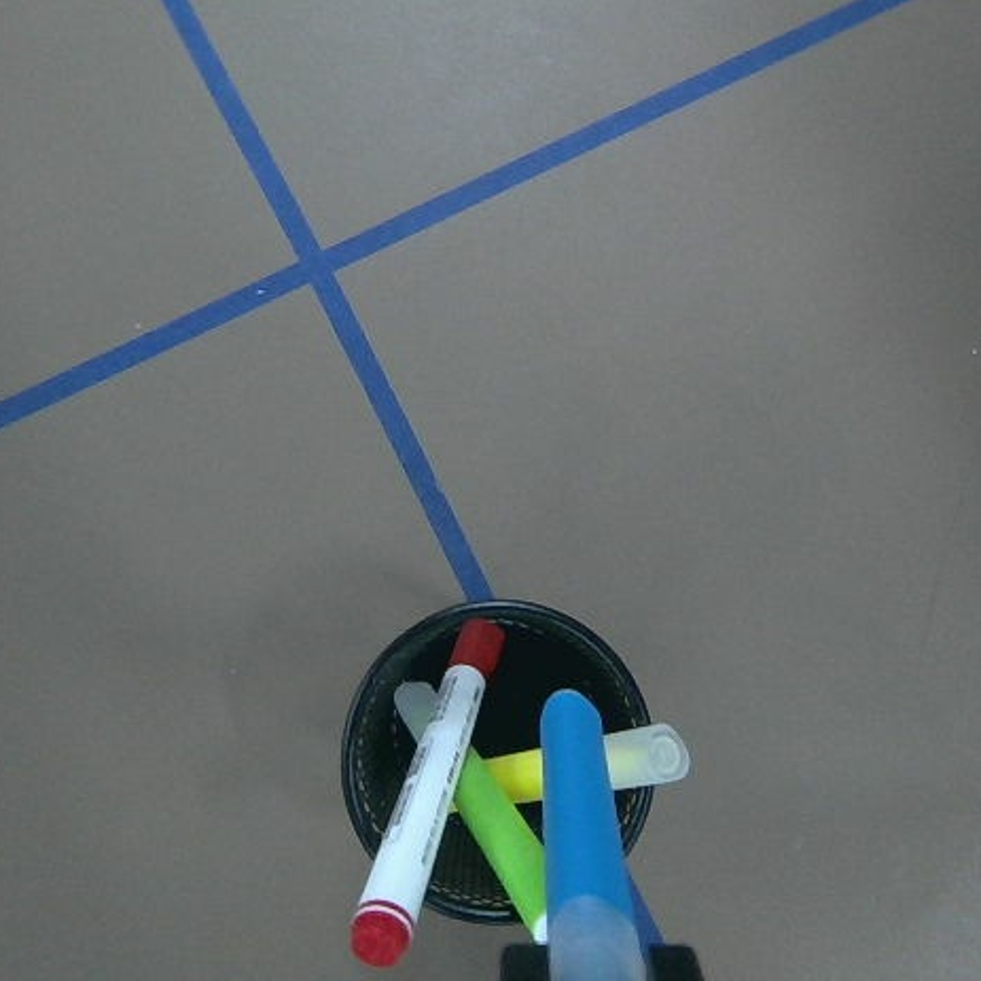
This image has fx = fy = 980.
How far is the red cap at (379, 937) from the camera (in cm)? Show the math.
True span ≈ 1.3 cm
Edge pixels: (352, 937), (409, 937)
Span in the image = 409 - 352 = 57 px
Depth = focal length * true span / span in the image = 980 * 1.3 / 57 = 22.4 cm
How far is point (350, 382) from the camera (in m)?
0.393
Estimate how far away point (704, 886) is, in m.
0.370
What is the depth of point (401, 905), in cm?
22.2
